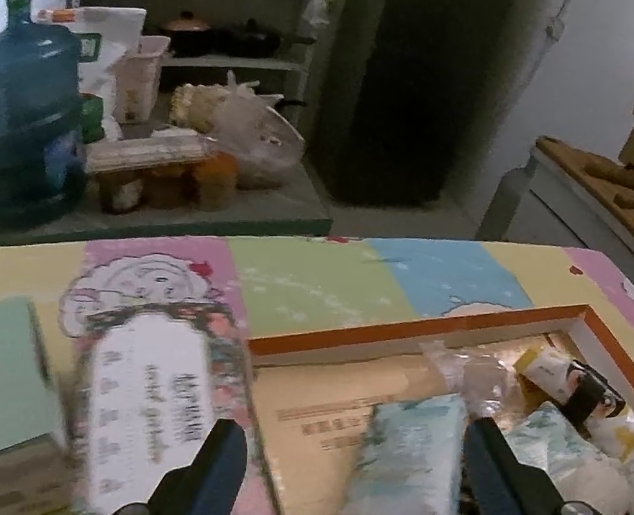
> Based on this photo, what's the distance between the light-blue tissue pack at column 406, row 465 and the orange-rimmed tray at column 327, row 457? Roughly is fine.
about 52 millimeters
> If I drew a straight line from point column 263, row 247 to point column 168, row 459, how long would it be? Roughly is fine.
about 232 millimeters
> Please report the distance between the lens and the orange-rimmed tray at column 327, row 457. Roughly is fine.
about 223 millimeters
